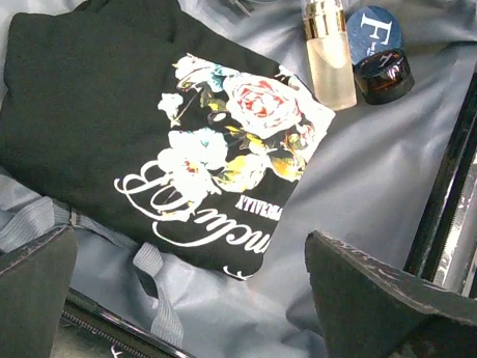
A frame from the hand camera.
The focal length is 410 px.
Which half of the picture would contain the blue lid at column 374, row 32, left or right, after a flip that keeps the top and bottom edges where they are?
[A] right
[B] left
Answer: [B]
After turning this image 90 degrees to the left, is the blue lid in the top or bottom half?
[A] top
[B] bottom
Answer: [A]
